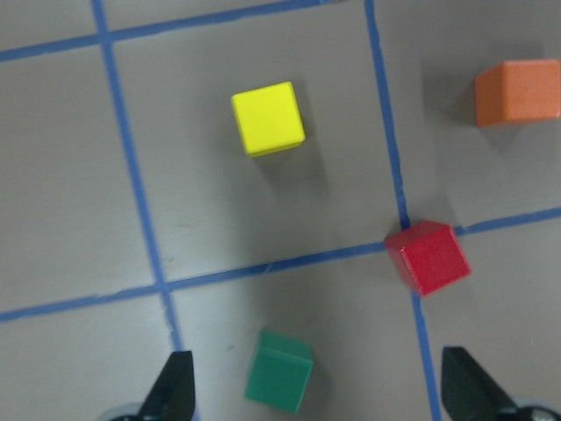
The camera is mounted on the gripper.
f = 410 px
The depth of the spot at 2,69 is 37.1 cm.
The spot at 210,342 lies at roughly 39.8 cm from the camera.
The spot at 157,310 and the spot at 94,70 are 23.3 cm apart.
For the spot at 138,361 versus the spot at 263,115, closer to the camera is the spot at 263,115.
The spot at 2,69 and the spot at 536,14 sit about 50.2 cm from each other.
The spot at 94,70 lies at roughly 37.4 cm from the camera.
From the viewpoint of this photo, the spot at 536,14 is 38.2 cm away.
